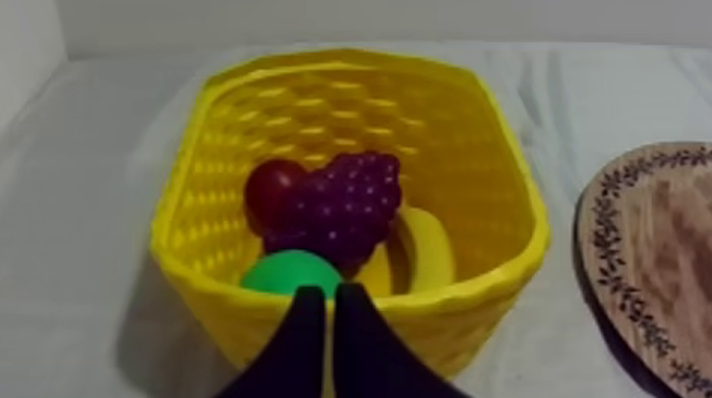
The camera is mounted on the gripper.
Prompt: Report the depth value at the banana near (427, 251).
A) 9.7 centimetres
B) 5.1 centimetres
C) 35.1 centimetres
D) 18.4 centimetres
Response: C

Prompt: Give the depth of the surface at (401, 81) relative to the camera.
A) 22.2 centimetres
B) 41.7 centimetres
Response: B

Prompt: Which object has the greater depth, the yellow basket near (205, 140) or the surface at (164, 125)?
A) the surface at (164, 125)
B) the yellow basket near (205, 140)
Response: A

